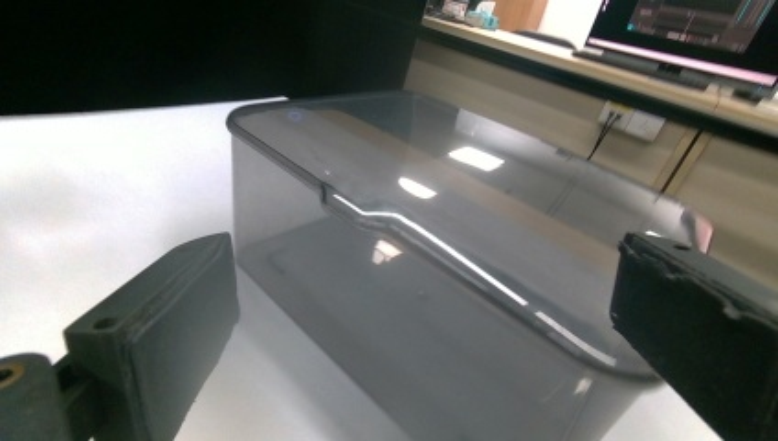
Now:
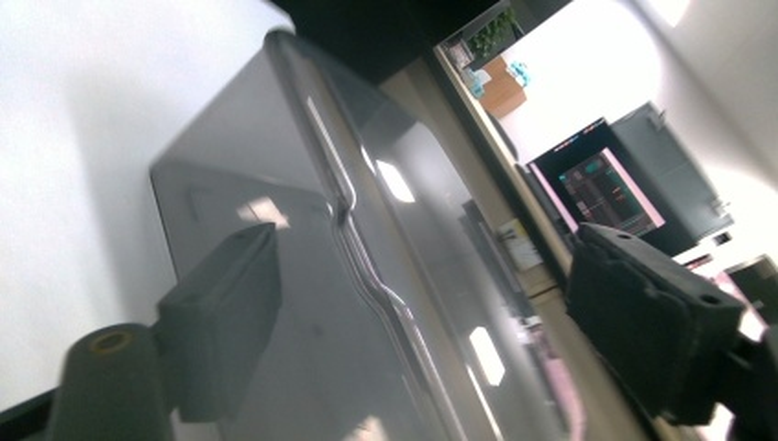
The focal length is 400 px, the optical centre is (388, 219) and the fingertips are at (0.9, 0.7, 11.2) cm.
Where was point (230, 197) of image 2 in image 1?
[303, 244]
